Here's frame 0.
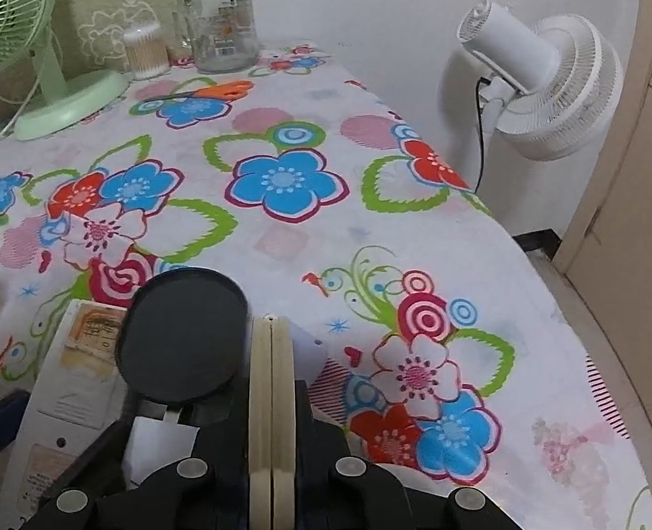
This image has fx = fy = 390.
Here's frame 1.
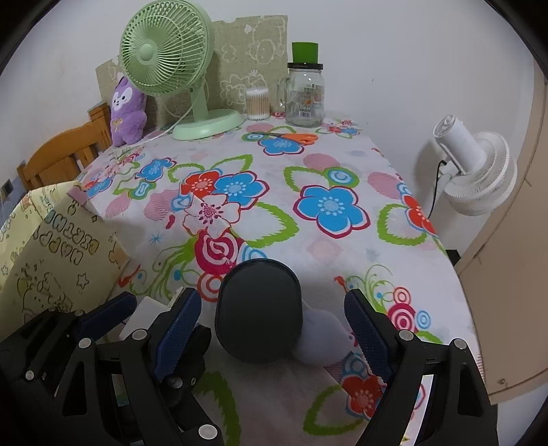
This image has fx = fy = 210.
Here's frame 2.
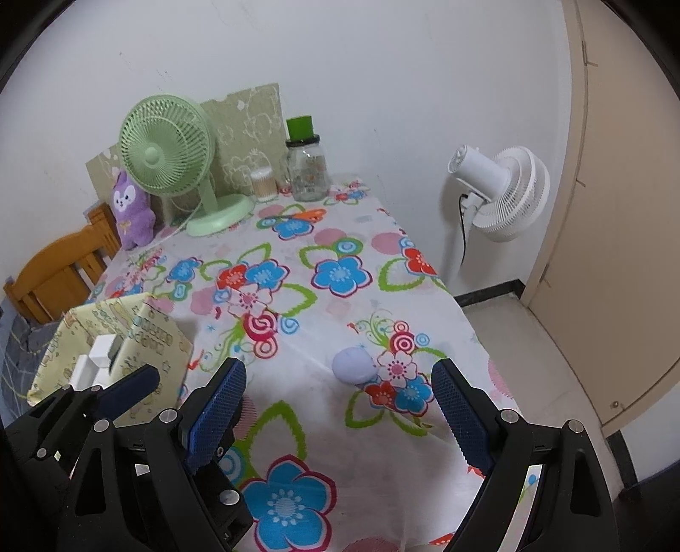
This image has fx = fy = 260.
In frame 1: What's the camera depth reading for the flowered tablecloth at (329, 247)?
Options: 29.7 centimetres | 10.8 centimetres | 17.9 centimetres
17.9 centimetres
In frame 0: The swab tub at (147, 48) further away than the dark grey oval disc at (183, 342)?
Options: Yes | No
Yes
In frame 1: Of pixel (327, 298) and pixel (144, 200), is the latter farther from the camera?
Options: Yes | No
Yes
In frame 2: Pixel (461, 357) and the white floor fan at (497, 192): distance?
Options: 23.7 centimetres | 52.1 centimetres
52.1 centimetres
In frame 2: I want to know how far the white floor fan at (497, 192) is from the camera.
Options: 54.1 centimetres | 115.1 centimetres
54.1 centimetres
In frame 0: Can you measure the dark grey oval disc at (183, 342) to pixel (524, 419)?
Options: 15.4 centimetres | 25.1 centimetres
15.4 centimetres
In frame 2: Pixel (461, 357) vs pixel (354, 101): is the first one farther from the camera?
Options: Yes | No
No
